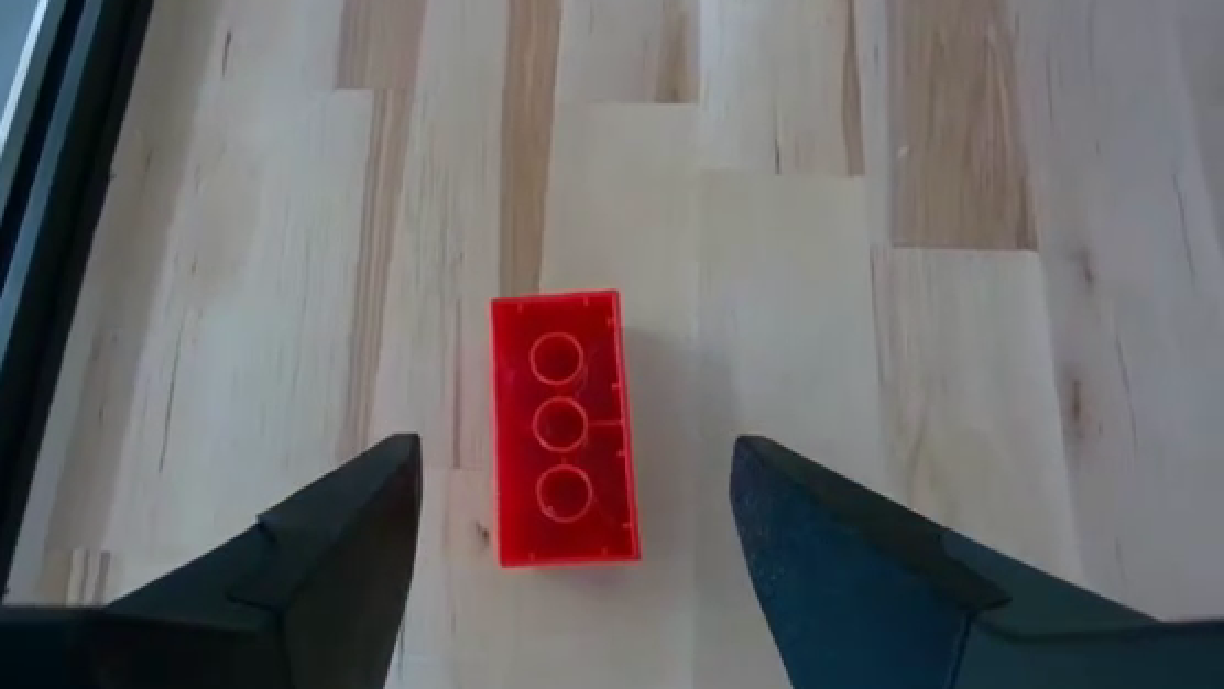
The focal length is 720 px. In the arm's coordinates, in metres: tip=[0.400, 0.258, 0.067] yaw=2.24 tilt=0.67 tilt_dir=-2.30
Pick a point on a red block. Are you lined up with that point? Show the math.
Red block: at (564, 428)
Spot straight below the gripper: (604, 506)
Offset right in the image ≈ -0.009 m
Offset up in the image ≈ 0.019 m
Image right, in the arm's axes = (cos(yaw), sin(yaw)) = (cos(2.24), sin(2.24)) = (-0.620, 0.784)
Image up, in the arm's axes = (-sin(yaw), cos(yaw)) = (-0.784, -0.620)
Move = offset right × image right + offset up × image up = -0.009 × (-0.620, 0.784) + 0.019 × (-0.784, -0.620) = (-0.009, -0.019) m
New position = tip + move = (0.400, 0.258) + (-0.009, -0.019) = (0.391, 0.239) m
Length of the move = √((-0.009)² + (-0.019)²) = 0.021 m
Lined up (within 0.02 m)? 0.021 ≥ 0.02, so no
